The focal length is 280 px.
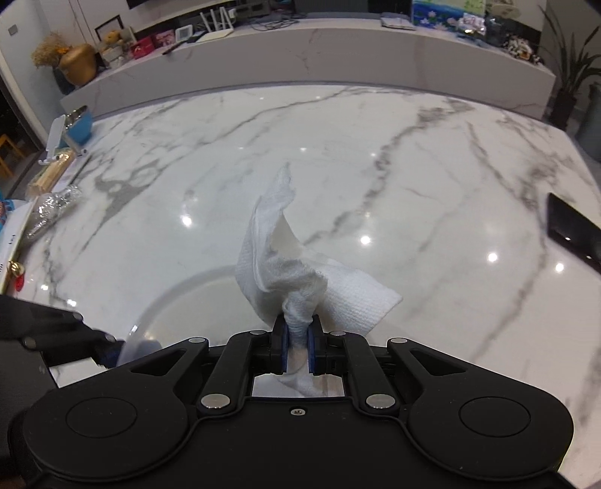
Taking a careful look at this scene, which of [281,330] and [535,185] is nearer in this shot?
[281,330]

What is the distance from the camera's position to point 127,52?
1.306m

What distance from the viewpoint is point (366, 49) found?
1030mm

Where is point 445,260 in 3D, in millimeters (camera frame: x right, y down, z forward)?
(135, 7, 235)

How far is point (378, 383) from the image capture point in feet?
0.207

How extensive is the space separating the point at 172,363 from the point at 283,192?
82 mm

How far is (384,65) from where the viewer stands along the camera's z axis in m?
1.081

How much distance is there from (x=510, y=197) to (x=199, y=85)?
64.82 inches

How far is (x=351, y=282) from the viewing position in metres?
0.125

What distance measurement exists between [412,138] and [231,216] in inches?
9.91

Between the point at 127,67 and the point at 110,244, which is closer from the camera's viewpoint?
the point at 110,244

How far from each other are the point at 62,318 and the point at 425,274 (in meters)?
0.280

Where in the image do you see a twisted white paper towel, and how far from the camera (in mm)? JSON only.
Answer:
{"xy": [289, 263], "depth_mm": 114}

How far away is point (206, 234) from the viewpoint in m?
0.285

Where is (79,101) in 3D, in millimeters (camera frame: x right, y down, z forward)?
(-1756, -1210, 1485)

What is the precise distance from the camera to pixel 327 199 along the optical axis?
289mm

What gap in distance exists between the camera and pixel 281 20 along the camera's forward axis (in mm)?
1151

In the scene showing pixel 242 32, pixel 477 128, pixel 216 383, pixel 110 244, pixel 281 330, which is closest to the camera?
pixel 216 383
